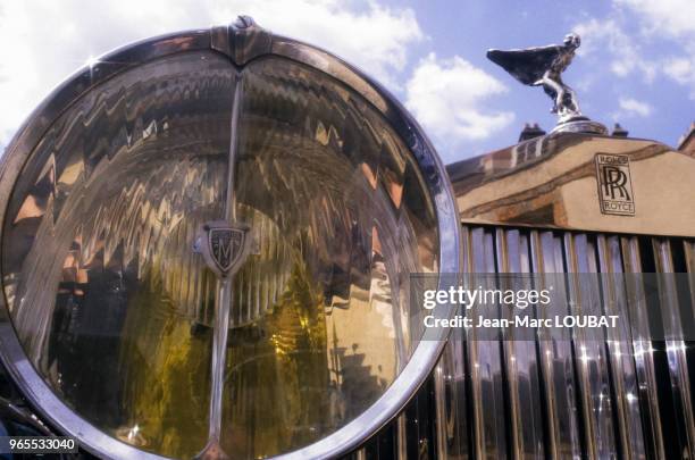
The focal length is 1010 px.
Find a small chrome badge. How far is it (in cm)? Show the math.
Position in the image: (614, 184)
Edge pixels: (609, 153), (620, 215)
Apparent span = √((620 − 609)² + (215 − 153)²) = 63 px
True span ≈ 5.8 cm
Distance = focal length × true span / apparent span = 1010 × 5.8 / 63 = 93.0 cm
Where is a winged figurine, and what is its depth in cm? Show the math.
Position in the image: (544, 72)
Edge pixels: (490, 50), (580, 113)
Apparent span = √((580 − 490)² + (113 − 50)²) = 110 px
True span ≈ 11.1 cm
Distance = focal length × true span / apparent span = 1010 × 11.1 / 110 = 101.9 cm
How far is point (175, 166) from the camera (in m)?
0.83
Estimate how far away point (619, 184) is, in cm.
93.9
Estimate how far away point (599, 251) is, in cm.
93.3
